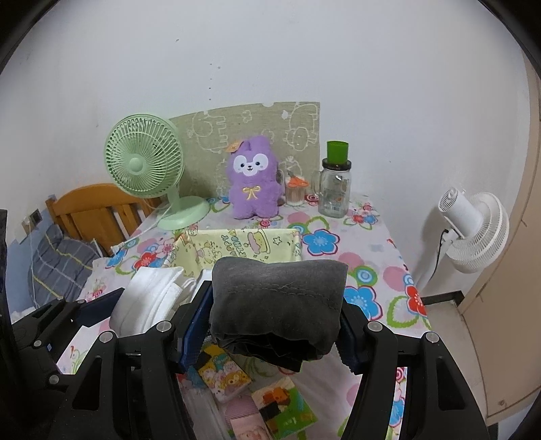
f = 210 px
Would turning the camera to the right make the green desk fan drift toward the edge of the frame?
Yes.
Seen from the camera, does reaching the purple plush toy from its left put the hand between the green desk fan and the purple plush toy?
Yes.
